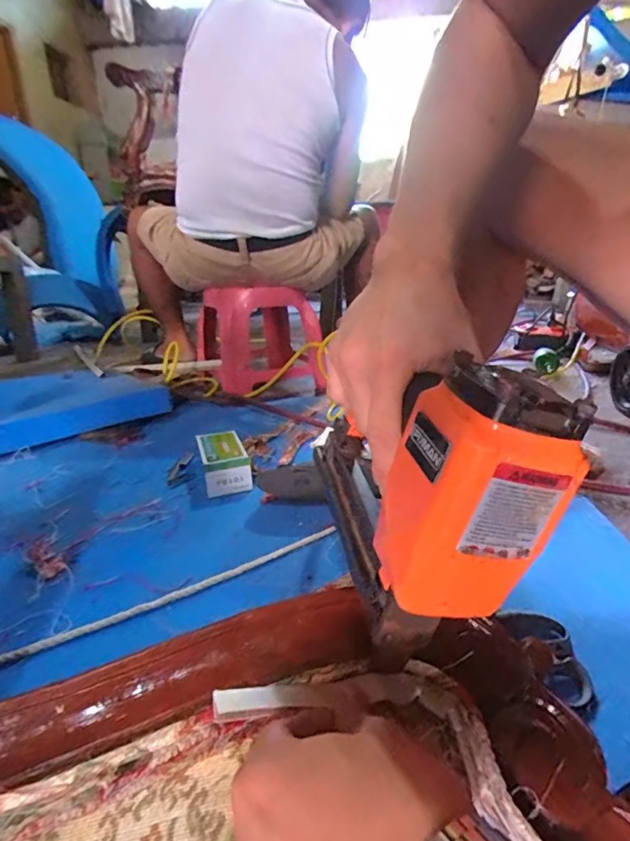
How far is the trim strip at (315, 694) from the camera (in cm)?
23.1
